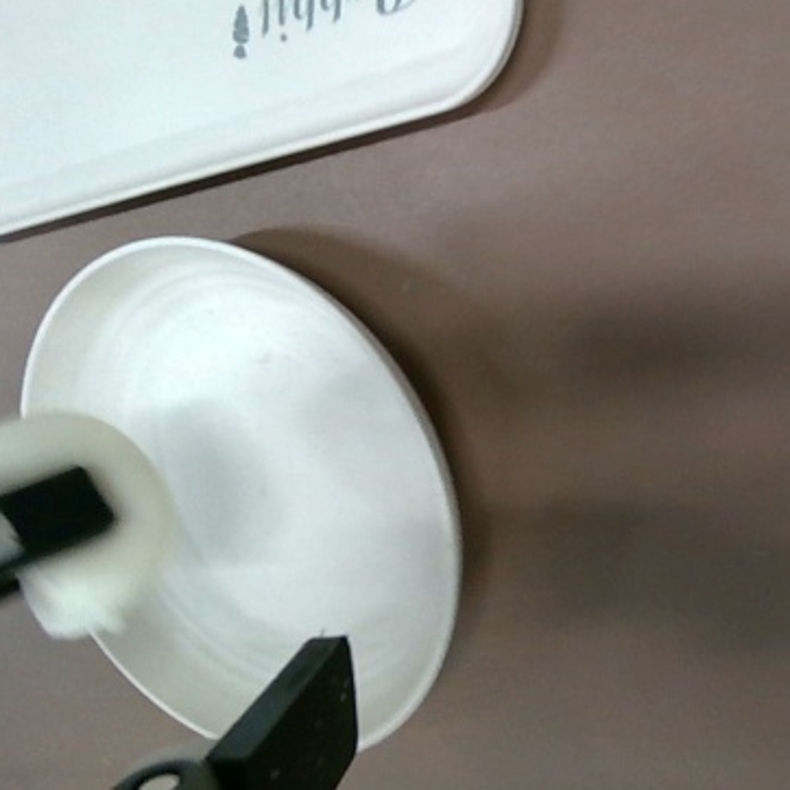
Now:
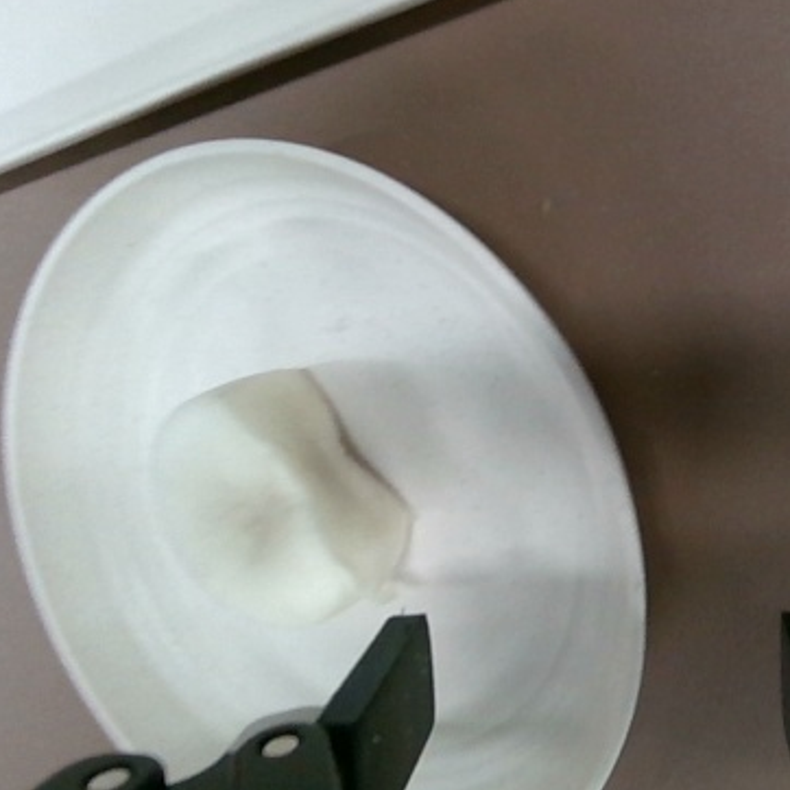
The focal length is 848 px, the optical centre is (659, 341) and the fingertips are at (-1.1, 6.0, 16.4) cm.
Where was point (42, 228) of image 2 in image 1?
[47, 276]
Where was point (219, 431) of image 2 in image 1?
[176, 429]
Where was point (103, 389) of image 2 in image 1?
[93, 394]
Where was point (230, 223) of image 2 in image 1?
[186, 283]
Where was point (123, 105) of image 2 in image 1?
[107, 195]
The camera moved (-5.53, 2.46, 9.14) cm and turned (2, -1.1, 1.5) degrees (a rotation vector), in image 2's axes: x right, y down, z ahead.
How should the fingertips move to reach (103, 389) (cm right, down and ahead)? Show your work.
Match in image 1: (93, 394)
Lens distortion: small
With the camera's turn undone = (93, 394) rotated by (-2, 1.1, -1.5) degrees = (116, 437)
Shift in y = 437 − 389 = 48 px
Pixels from centre = 437 − 341 = 96 px
Depth = (focal length × move down − pixels from centre × move ahead) / shift = (848 × 2.46 − 96 × 9.14) / 48 = (2086.08 − 877.44) / 48 = 1208.64 / 48 = 25.2 cm
Right of the camera ≈ -16.7 cm
Down from the camera ≈ 1.4 cm
From the fingertips = (right, down, depth) − fingertips = (-16.7, 1.4, 25.2) − (-1.1, 6.0, 16.4) = (-15.6, -4.6, 8.8) cm
Is that point where the fingertips would close? no
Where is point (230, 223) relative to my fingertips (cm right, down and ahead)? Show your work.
Match in image 1: (186, 283)
Lens distortion: small
With the camera's turn undone = (186, 283) rotated by (-2, 1.1, -1.5) degrees = (207, 325)
Shift in y = 325 − 223 = 102 px
Pixels from centre = 325 − 341 = -16 px
Depth = (focal length × move down − pixels from centre × move ahead) / shift = (848 × 2.46 − (-16) × 9.14) / 102 = (2086.08 − (-146.24)) / 102 = 2232.32 / 102 = 21.9 cm
Right of the camera ≈ -11.2 cm
Down from the camera ≈ -3.1 cm
From the fingertips = (right, down, depth) − fingertips = (-11.2, -3.1, 21.9) − (-1.1, 6.0, 16.4) = (-10.1, -9.1, 5.5) cm
Is that point where the fingertips would close? no
